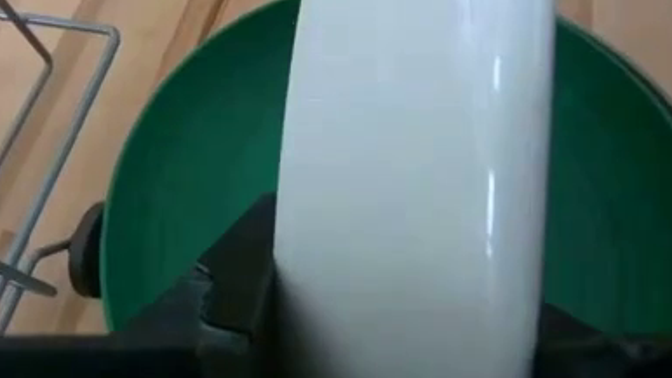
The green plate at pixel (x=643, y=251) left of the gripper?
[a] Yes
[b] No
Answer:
b
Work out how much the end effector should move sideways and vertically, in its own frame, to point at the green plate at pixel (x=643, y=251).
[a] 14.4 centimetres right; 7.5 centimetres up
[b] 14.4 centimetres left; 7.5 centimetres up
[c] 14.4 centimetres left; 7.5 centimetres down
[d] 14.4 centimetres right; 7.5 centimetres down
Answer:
d
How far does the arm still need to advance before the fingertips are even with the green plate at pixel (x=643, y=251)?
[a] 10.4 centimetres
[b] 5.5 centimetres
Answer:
a
